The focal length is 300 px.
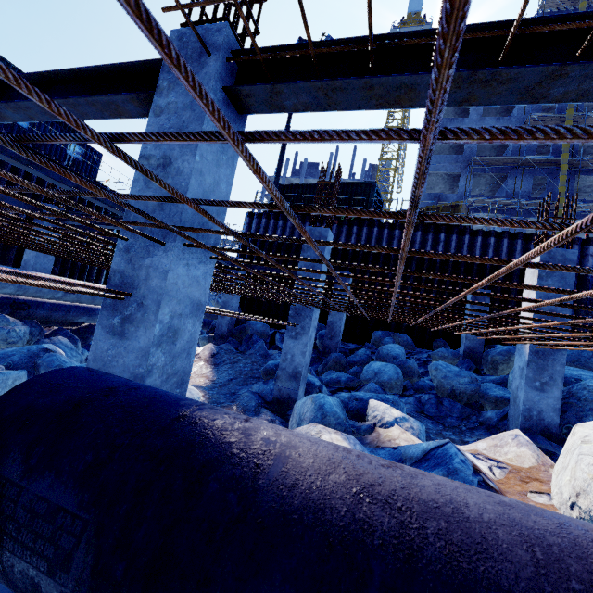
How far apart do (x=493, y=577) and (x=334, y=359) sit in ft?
33.6

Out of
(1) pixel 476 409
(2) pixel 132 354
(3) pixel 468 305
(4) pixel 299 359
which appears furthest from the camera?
(3) pixel 468 305

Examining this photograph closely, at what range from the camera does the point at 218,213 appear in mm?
2893

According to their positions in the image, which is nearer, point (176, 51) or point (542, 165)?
point (176, 51)

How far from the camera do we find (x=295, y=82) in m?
2.44

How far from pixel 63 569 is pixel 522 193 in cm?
3530

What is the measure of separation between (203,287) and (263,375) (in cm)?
630

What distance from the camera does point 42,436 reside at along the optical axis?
905 millimetres

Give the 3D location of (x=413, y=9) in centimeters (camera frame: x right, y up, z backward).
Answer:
(1774, 4340, -4488)

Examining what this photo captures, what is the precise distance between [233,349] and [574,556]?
12109mm

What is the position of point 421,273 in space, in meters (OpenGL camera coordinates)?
(0.81, 0.15, -1.92)

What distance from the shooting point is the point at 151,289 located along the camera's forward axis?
2.41 meters

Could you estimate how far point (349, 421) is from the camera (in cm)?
524

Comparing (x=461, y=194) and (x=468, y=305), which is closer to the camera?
(x=468, y=305)

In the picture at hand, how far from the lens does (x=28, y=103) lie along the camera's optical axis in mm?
3479

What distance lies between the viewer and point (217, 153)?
2.73 m

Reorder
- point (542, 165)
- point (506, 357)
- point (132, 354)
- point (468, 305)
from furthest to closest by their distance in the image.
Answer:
1. point (542, 165)
2. point (468, 305)
3. point (506, 357)
4. point (132, 354)

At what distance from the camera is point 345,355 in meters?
12.1

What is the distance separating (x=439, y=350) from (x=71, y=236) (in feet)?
36.2

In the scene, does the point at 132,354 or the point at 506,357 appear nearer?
the point at 132,354

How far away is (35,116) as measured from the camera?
12.3 feet

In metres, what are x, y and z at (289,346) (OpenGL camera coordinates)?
(-0.17, -1.20, -7.19)

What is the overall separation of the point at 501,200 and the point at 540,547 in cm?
3215
